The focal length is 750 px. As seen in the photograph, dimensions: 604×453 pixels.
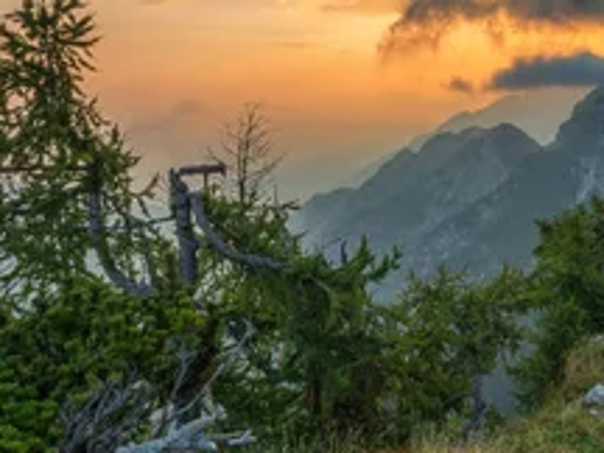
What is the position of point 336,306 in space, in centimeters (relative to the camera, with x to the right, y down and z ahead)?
(78, 150, 1505)

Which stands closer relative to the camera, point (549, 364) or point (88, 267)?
point (88, 267)

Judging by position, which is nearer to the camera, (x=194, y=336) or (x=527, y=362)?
(x=194, y=336)

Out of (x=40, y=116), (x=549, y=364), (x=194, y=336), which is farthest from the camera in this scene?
(x=549, y=364)

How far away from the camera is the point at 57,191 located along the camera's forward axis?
15.7 metres

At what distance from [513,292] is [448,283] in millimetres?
2212

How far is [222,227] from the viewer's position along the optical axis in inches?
647

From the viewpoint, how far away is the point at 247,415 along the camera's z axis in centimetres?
1535

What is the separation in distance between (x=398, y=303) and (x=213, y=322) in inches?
280

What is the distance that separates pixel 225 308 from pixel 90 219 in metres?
5.63

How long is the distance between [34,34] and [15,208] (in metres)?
3.17

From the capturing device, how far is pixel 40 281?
596 inches

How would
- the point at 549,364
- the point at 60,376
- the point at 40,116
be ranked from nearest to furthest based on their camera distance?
the point at 60,376 → the point at 40,116 → the point at 549,364

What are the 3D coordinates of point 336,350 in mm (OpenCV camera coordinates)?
(833, 2467, 15958)

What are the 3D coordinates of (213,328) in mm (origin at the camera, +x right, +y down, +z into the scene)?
(-1038, 1321, 11059)

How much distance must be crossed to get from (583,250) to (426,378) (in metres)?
9.76

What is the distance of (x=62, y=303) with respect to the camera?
31.4ft

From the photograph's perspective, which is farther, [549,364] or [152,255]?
[549,364]

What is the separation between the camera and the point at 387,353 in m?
15.5

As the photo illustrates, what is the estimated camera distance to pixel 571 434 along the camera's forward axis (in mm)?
11028

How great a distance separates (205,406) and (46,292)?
3079 mm

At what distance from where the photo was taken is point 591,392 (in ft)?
41.2

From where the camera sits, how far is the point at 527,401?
72.8ft
